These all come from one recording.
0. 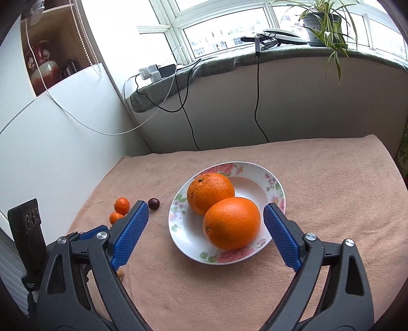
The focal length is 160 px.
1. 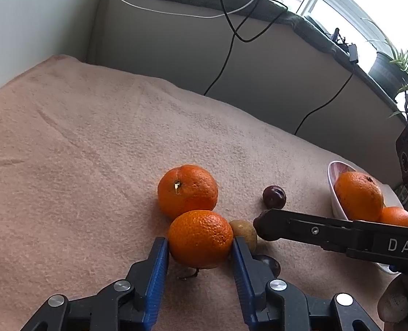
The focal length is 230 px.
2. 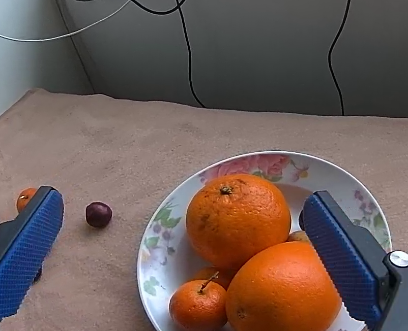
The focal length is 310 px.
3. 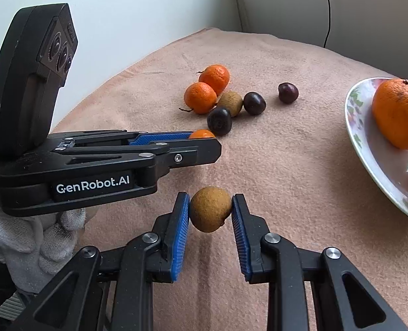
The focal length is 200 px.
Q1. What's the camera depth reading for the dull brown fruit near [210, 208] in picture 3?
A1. 10.7cm

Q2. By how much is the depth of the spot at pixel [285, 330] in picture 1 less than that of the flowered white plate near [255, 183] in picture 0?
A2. 19.6cm

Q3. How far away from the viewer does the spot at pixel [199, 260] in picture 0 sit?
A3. 16.6cm

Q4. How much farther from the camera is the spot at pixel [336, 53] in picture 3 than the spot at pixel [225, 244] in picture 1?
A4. 13.8cm

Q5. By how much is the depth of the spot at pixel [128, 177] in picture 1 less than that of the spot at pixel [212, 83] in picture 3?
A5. 6.7cm

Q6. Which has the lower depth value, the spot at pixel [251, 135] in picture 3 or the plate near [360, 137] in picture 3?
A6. the plate near [360, 137] in picture 3

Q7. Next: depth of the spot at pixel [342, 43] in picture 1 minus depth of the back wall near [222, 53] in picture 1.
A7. 6.7cm

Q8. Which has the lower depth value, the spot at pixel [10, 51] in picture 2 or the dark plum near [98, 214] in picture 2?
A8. the dark plum near [98, 214] in picture 2

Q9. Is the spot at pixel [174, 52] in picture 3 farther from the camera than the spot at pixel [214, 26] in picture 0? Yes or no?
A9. no

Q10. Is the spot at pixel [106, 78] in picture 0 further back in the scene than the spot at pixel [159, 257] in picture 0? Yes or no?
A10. yes

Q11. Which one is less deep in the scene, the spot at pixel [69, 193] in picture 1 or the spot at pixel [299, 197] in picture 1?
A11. the spot at pixel [69, 193] in picture 1

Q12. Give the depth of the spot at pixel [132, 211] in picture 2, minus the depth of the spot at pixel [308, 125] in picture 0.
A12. -10.3cm

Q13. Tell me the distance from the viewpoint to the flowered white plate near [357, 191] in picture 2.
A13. 22.1cm

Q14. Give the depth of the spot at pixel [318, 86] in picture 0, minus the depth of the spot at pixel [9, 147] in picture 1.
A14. 18.4cm

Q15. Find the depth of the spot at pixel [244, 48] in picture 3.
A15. 30.9cm

